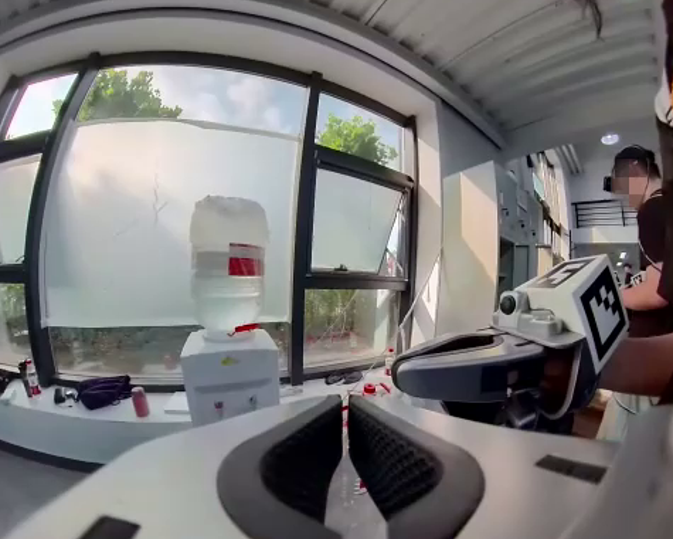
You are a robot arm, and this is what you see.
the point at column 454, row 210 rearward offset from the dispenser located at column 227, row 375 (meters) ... 0.80
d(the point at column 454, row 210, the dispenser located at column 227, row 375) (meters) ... 1.59
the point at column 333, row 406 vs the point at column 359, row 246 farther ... point at column 359, row 246
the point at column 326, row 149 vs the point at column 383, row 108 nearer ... point at column 326, row 149
